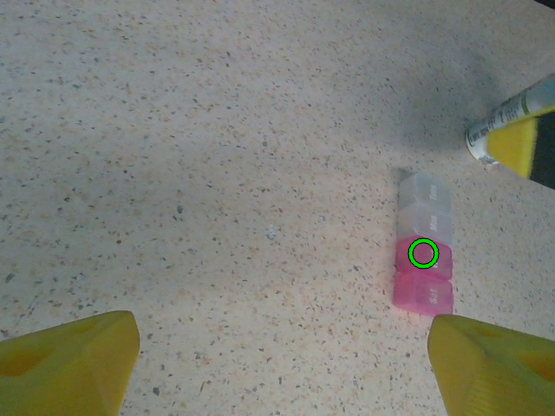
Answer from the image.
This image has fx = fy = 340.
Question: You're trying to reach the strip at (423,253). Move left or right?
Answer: Right, judging by the image.

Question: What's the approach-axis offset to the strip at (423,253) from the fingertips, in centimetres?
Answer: 14.8 cm forward.

